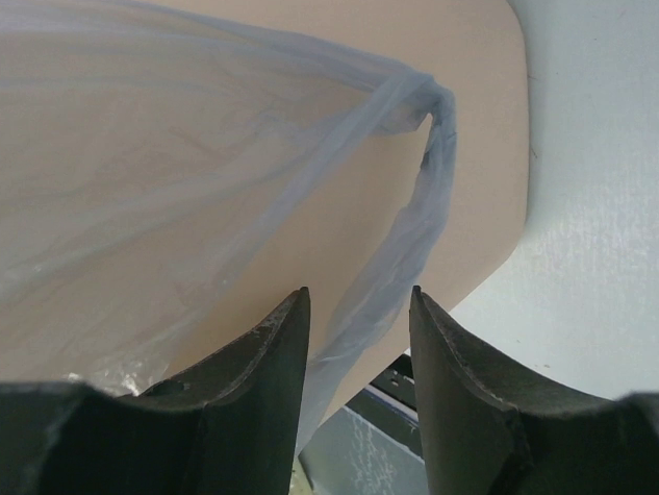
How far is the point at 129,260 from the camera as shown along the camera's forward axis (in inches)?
4.90

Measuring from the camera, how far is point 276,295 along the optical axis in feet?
0.49

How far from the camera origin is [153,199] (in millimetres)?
126

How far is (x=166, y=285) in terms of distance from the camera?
13.0cm

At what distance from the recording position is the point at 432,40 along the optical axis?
0.17 metres

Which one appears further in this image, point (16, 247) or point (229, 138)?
point (229, 138)

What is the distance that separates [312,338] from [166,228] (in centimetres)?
6.5

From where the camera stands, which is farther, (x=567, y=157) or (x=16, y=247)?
(x=567, y=157)

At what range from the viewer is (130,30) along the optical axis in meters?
0.12

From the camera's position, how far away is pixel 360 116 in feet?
0.50

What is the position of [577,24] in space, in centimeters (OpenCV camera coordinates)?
(11.6, -10.4, 20.0)

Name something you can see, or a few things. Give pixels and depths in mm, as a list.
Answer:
- bin wall (485, 122): 209 mm

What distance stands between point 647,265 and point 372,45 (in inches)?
7.17

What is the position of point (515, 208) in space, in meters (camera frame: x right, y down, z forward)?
(0.109, -0.023, 0.256)

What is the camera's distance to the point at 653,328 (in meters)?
0.23

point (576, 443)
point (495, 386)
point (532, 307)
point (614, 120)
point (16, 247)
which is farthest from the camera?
point (532, 307)

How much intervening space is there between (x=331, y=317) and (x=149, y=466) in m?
0.12

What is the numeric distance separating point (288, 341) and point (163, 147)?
64 mm
